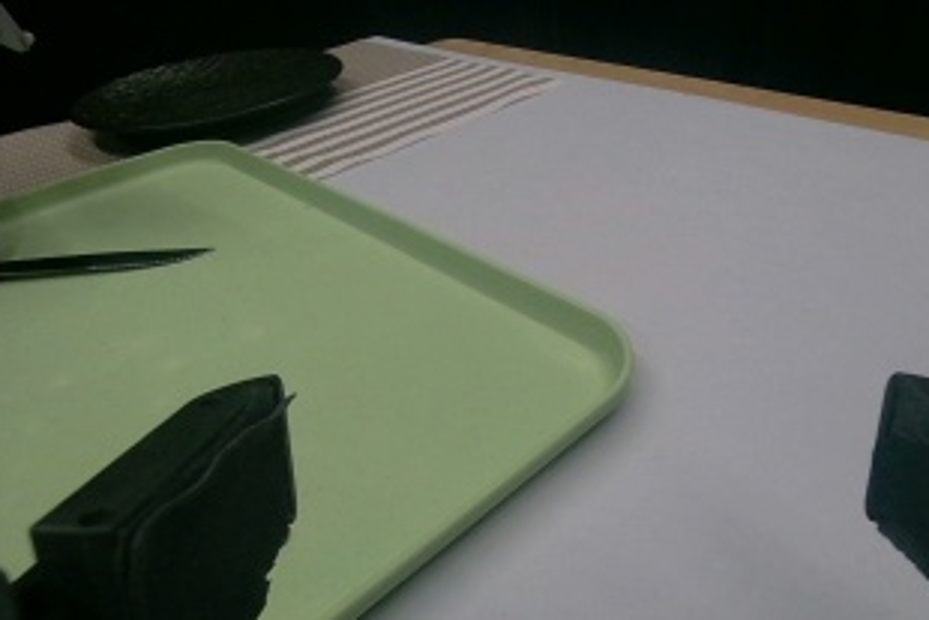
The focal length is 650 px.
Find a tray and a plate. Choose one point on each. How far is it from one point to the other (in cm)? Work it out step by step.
Tray: at (454, 369), depth ≈ 24.0 cm
Plate: at (202, 97), depth ≈ 52.9 cm
Offset in the image plane ≈ 32.1 cm
Depth offset = 52.9 − 24.0 = 28.9 cm
Straight-line distance = √(offset in the image plane² + depth offset²) = √(32.1² + 28.9²) = 43.2 cm
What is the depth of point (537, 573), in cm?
17.5
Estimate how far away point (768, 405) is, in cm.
22.0
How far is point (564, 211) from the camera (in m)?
0.344
